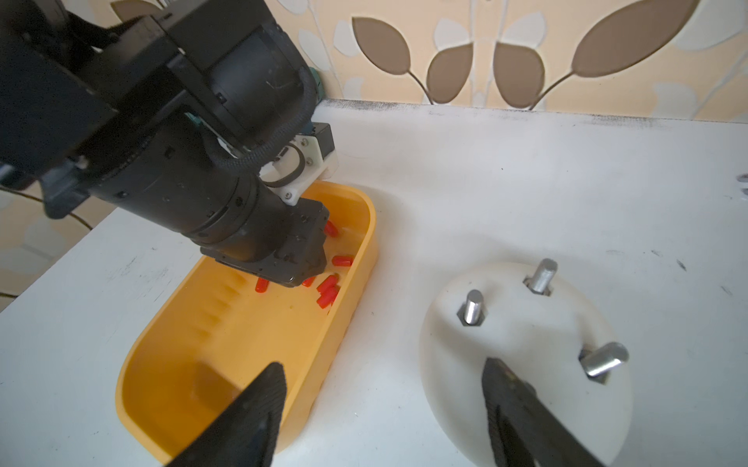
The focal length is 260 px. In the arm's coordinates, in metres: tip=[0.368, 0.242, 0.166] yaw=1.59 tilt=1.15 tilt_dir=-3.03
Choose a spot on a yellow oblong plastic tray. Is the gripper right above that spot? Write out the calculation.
Yellow oblong plastic tray: pixel (219, 329)
Spot straight below the gripper: (418, 420)
Error right in the picture ≈ -0.217 m
Error up in the picture ≈ 0.080 m
Picture right, in the arm's axes = (cos(yaw), sin(yaw)) = (cos(1.59), sin(1.59)) = (-0.019, 1.000)
Picture up, in the arm's axes = (-sin(yaw), cos(yaw)) = (-1.000, -0.019)
Move = error right × picture right + error up × picture up = -0.217 × (-0.019, 1.000) + 0.080 × (-1.000, -0.019) = (-0.076, -0.219) m
New position = tip + move = (0.368, 0.242) + (-0.076, -0.219) = (0.292, 0.023) m
Length of the move = √((-0.076)² + (-0.219)²) = 0.232 m
Lined up (within 0.02 m)? 0.232 ≥ 0.02, so no
